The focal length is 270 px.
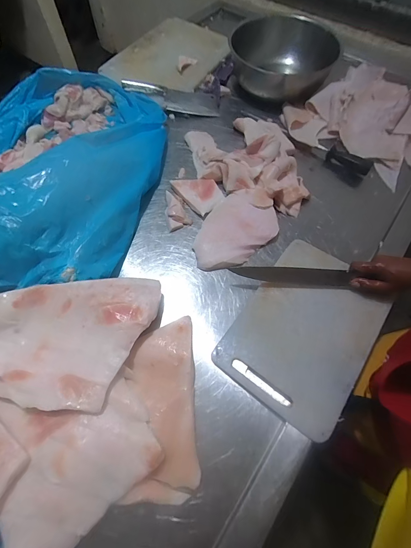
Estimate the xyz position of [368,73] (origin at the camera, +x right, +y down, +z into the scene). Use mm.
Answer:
(483, -597, 811)

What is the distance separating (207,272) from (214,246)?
0.060 meters

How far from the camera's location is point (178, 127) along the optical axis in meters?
0.815

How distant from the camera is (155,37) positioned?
0.958 metres

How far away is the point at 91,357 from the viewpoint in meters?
0.471

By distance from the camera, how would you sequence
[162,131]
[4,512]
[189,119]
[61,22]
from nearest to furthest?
[4,512] → [162,131] → [189,119] → [61,22]

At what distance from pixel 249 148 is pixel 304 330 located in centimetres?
49.0

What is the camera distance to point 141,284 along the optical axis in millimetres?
534

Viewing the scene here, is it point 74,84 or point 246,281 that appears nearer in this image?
point 246,281

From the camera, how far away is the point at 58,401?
425 mm

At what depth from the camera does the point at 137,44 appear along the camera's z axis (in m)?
0.928

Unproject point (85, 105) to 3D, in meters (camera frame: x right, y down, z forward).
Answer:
(-0.357, -0.501, 0.811)

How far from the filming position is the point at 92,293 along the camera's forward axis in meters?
0.508

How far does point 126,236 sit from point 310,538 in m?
1.271

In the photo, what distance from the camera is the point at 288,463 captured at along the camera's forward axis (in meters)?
0.440

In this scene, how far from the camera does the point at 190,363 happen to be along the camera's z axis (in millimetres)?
505

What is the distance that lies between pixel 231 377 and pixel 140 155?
54.8cm

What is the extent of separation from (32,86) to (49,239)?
22.56 inches

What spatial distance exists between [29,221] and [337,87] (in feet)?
2.877

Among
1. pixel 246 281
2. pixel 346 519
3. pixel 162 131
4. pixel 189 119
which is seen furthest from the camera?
pixel 346 519

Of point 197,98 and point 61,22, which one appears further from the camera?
point 61,22

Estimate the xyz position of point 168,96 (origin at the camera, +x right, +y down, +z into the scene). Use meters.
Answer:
(-0.113, -0.539, 0.827)
